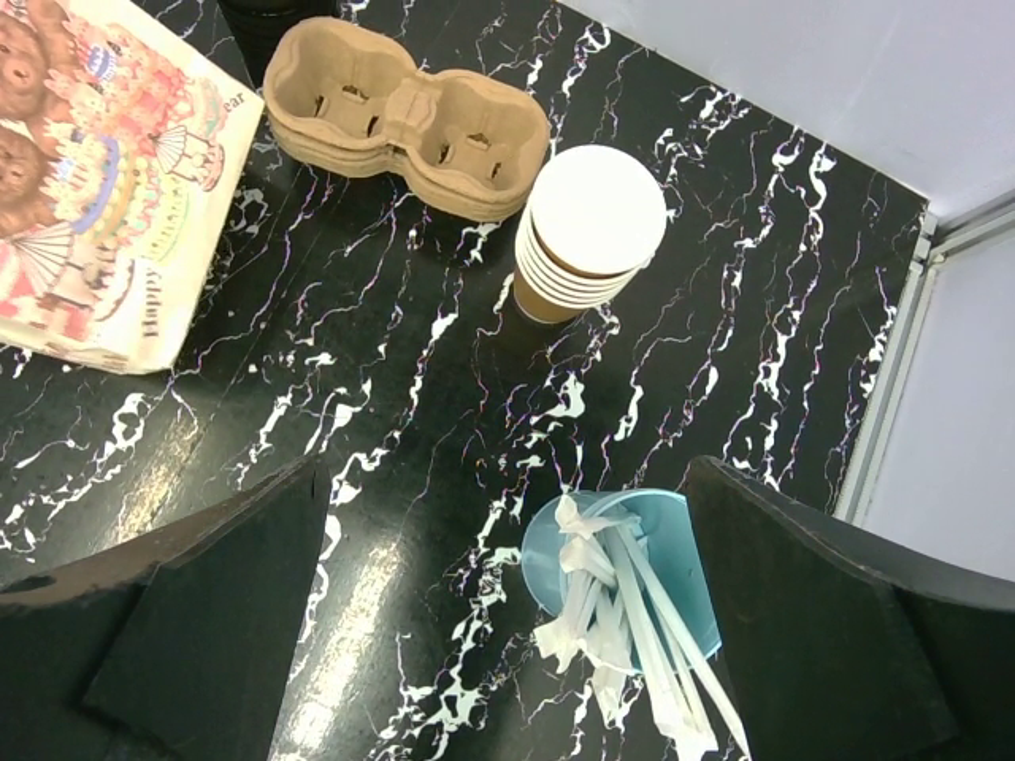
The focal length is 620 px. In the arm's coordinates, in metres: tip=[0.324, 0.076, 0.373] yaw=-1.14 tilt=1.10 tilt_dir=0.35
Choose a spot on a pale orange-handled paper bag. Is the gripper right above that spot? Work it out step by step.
Pale orange-handled paper bag: at (129, 133)
Going straight down, the gripper lands at: (440, 508)
Offset right in the image ~ -0.203 m
Offset up in the image ~ 0.224 m
Image right, in the arm's axes = (cos(yaw), sin(yaw)) = (cos(-1.14), sin(-1.14)) = (0.418, -0.909)
Image up, in the arm's axes = (-sin(yaw), cos(yaw)) = (0.909, 0.418)
Move = offset right * image right + offset up * image up = -0.203 * (0.418, -0.909) + 0.224 * (0.909, 0.418) = (0.119, 0.278) m
New position = tip + move = (0.324, 0.076) + (0.119, 0.278) = (0.443, 0.354) m
Length of the move = sqrt(0.119**2 + 0.278**2) = 0.302 m
Lined up (within 0.02 m)? 0.302 >= 0.02, so no
